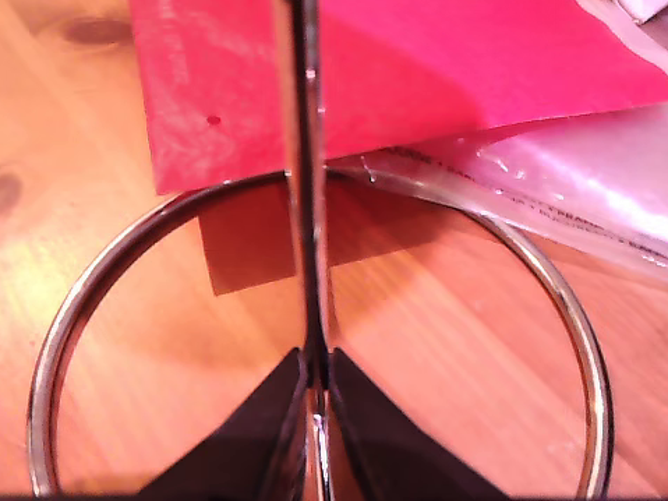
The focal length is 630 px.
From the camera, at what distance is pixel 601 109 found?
191 millimetres

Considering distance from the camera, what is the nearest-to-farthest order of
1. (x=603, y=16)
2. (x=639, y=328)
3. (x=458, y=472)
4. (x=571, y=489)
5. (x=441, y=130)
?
(x=458, y=472) → (x=571, y=489) → (x=639, y=328) → (x=441, y=130) → (x=603, y=16)

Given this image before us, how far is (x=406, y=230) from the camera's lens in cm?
18.1

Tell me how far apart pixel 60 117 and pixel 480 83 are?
14.0 cm

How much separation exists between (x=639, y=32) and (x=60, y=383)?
21.5 centimetres

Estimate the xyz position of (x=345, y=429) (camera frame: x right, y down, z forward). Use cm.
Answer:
(0.2, 2.8, 10.1)

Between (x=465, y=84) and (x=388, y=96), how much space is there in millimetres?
25

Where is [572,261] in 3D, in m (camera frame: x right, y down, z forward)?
(0.064, 0.003, 0.174)

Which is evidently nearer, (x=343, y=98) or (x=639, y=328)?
(x=639, y=328)

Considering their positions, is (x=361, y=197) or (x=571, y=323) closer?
(x=571, y=323)

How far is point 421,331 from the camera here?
162mm

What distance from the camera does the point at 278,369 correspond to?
0.119 meters

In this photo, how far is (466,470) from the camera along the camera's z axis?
0.282 ft

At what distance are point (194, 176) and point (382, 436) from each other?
9.7cm

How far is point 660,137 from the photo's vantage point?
197mm

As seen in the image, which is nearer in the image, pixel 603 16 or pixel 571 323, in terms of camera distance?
pixel 571 323

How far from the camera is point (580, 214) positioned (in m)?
0.182

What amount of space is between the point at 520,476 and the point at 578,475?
1.2cm

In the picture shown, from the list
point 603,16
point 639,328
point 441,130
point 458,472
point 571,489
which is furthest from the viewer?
point 603,16

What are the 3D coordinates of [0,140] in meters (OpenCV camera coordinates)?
(-0.110, -0.036, 0.204)

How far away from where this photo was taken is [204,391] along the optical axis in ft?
0.502

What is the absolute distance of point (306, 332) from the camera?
15.3cm

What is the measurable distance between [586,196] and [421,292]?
2.30 inches
